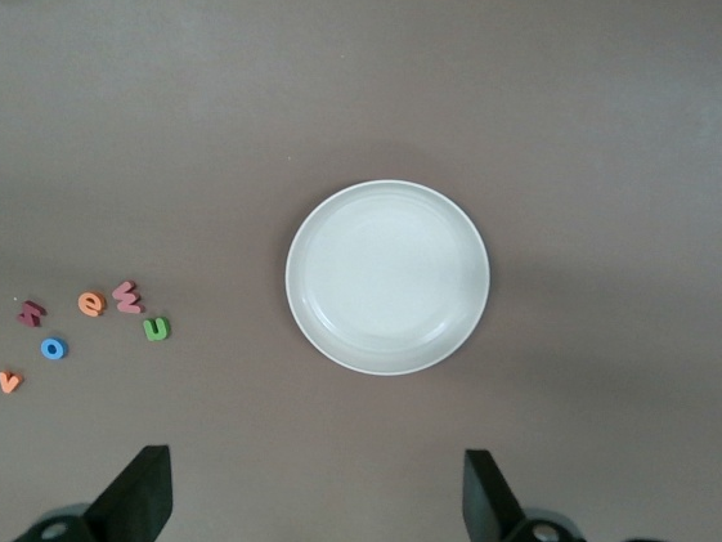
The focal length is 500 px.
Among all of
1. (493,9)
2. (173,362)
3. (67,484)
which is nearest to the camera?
(493,9)

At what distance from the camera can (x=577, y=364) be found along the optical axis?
0.53 m

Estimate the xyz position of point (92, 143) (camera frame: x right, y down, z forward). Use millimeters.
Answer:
(-268, -127, 491)

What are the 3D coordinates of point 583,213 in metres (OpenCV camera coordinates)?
(0.218, -0.057, 0.489)

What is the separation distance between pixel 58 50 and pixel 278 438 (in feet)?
1.50

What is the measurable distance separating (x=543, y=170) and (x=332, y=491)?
42.7 cm

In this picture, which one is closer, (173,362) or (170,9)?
(170,9)

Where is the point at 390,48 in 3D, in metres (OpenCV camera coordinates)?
(0.027, -0.204, 0.458)

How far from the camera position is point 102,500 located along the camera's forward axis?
0.12 m

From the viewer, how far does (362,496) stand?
0.58 metres

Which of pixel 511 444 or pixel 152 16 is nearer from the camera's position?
pixel 152 16

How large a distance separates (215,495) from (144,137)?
0.42 meters

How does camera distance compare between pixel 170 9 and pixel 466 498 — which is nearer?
pixel 466 498

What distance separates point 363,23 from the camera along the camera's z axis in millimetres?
454

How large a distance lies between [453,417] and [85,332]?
0.42 meters

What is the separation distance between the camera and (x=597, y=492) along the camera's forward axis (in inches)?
22.36

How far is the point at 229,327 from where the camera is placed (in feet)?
1.76

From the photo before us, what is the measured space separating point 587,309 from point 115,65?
1.725 feet

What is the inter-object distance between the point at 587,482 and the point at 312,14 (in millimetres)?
575

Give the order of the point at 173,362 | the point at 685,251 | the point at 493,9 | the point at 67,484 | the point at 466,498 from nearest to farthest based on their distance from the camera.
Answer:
the point at 466,498 → the point at 493,9 → the point at 685,251 → the point at 173,362 → the point at 67,484

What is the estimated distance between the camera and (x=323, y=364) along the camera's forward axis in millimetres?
542

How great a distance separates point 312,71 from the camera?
46.6cm

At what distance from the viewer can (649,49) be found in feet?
1.48
